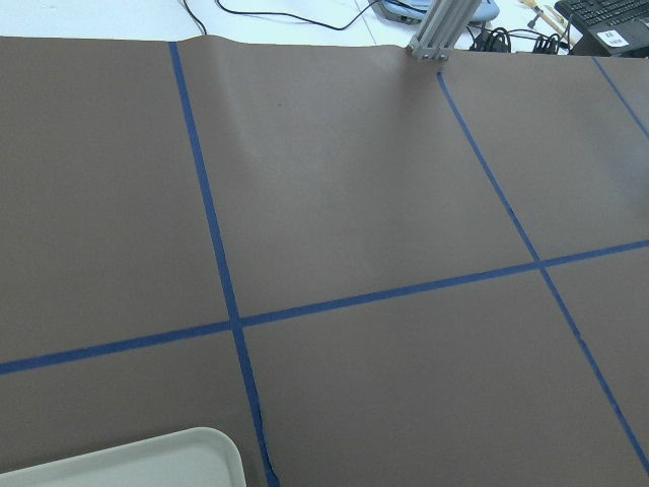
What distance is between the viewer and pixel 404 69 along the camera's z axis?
729mm

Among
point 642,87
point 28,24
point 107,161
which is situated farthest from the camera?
point 642,87

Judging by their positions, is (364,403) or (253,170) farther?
(253,170)

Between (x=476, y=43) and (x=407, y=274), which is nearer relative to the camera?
(x=407, y=274)

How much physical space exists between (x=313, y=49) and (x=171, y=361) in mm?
490

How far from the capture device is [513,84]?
0.797 metres

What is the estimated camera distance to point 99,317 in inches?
16.81

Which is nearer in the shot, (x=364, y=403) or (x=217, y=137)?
(x=364, y=403)

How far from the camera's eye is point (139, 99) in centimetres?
55.6

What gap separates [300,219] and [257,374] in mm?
184

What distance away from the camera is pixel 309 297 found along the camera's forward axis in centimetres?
49.6

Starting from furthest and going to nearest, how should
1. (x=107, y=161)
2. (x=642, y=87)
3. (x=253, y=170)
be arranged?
(x=642, y=87)
(x=253, y=170)
(x=107, y=161)

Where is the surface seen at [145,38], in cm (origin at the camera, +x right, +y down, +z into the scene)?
(-28.8, -33.4, 75.5)

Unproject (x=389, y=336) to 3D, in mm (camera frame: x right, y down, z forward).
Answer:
(69, 96, 501)

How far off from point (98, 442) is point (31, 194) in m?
0.250

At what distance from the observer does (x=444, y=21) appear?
69.1 centimetres

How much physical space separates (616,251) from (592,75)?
41.0 cm

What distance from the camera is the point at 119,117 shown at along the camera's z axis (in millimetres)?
537

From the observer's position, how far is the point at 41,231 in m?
0.449

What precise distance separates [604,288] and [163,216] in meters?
0.564

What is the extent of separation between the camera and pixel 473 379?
0.504 m

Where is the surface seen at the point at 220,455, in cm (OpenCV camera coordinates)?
(-8.8, 17.6, 39.8)

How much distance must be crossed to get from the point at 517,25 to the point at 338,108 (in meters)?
0.709
